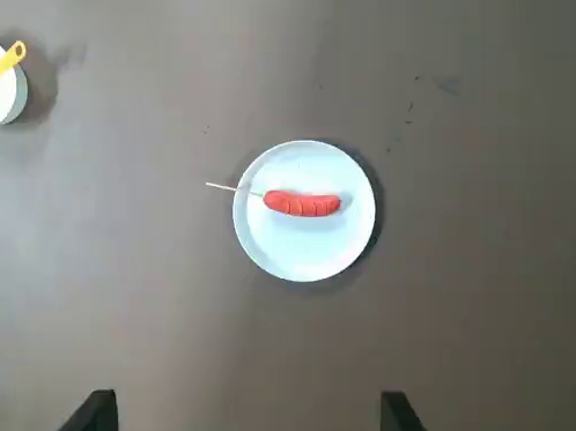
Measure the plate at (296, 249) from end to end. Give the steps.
Physical size: about 18.4 cm
Edge pixels: (254, 160), (353, 260)
Size in pixels = sqrt((353 - 254)^2 + (260 - 160)^2) = 141 px
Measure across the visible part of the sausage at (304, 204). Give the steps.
Physical size: about 9.6 cm
Edge pixels: (263, 201), (338, 208)
Size in pixels = sqrt((338 - 263)^2 + (208 - 201)^2) = 75 px
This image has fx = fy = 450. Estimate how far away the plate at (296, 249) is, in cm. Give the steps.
Depth = focal length * physical size / size in pixels = 450 * 18.4 / 141 = 58.7 cm
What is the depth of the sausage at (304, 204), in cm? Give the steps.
Depth = focal length * physical size / size in pixels = 450 * 9.6 / 75 = 57.6 cm
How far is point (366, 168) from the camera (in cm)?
58.8
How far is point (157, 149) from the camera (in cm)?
59.6
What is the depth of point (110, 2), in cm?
57.0
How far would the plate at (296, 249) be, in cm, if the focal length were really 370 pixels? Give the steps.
Depth = focal length * physical size / size in pixels = 370 * 18.4 / 141 = 48.3 cm
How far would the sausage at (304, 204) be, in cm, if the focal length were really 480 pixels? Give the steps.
Depth = focal length * physical size / size in pixels = 480 * 9.6 / 75 = 61.4 cm
